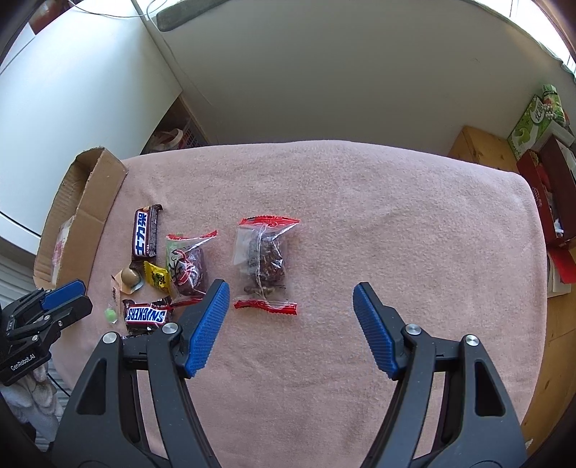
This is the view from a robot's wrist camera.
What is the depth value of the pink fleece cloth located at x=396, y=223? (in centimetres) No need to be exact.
18 centimeters
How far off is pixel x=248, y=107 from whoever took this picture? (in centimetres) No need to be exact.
63 centimeters
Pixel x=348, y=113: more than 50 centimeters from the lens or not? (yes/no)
Yes
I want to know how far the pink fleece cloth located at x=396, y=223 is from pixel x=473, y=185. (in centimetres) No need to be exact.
11 centimeters
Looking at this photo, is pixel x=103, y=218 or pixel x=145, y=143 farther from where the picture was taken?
Pixel x=145, y=143
